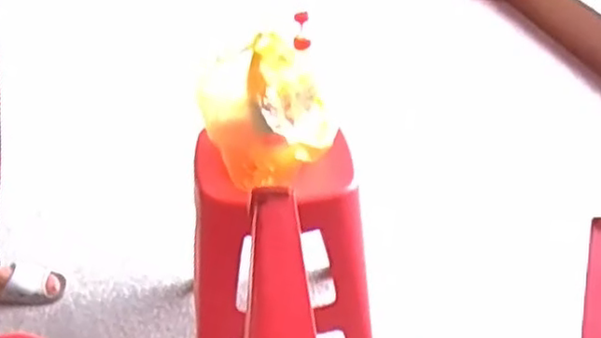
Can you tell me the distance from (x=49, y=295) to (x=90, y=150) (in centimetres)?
66.8

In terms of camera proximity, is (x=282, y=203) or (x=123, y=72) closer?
(x=282, y=203)

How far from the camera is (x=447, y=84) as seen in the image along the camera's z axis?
95.32 inches

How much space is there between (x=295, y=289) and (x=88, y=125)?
64.88 inches

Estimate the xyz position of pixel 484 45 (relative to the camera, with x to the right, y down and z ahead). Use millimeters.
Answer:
(652, -438, 2404)

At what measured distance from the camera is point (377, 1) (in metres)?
2.42

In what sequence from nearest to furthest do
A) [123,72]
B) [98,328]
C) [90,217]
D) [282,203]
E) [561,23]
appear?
[282,203] → [98,328] → [90,217] → [123,72] → [561,23]

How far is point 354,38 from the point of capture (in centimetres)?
242.6

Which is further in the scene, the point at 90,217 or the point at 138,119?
the point at 138,119

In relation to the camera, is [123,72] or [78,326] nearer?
[78,326]

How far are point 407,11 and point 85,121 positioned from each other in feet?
3.96

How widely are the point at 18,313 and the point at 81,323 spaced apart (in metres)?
0.16

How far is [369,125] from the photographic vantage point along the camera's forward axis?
2.30 meters

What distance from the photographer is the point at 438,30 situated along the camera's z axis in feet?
7.99

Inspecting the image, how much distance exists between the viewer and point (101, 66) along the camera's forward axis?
2.12 metres

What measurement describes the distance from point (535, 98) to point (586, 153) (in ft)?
0.90

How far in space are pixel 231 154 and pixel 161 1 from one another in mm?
1287

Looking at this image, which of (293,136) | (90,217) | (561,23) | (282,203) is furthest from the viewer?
(561,23)

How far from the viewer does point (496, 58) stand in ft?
7.96

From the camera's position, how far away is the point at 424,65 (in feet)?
8.01

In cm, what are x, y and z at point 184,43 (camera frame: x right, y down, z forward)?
(-39.1, -42.2, 225.5)

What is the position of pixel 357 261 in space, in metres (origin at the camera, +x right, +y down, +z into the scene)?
(0.103, 0.167, 1.206)

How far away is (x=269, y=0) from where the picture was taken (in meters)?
2.27
